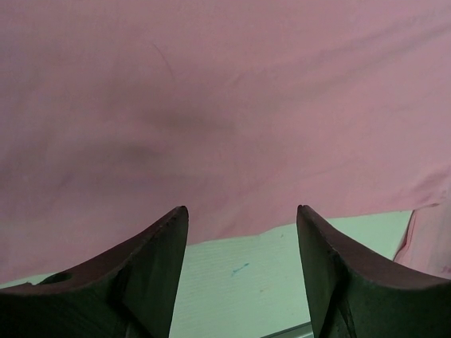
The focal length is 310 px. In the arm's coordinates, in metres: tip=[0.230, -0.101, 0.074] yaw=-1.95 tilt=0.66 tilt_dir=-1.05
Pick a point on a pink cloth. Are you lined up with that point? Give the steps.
Pink cloth: at (236, 92)
Where the gripper would land if lowered vertically: (202, 162)
Error right in the image ≈ 0.025 m
Error up in the image ≈ 0.045 m
Image right, in the arm's axes = (cos(yaw), sin(yaw)) = (cos(-1.95), sin(-1.95)) = (-0.370, -0.929)
Image up, in the arm's axes = (-sin(yaw), cos(yaw)) = (0.929, -0.370)
Move = error right × image right + error up × image up = 0.025 × (-0.370, -0.929) + 0.045 × (0.929, -0.370) = (0.033, -0.040) m
Goal = tip + move = (0.230, -0.101) + (0.033, -0.040) = (0.263, -0.141) m
Distance to move = √(0.033² + (-0.040)²) = 0.052 m
Lined up (within 0.02 m)? 0.052 ≥ 0.02, so no
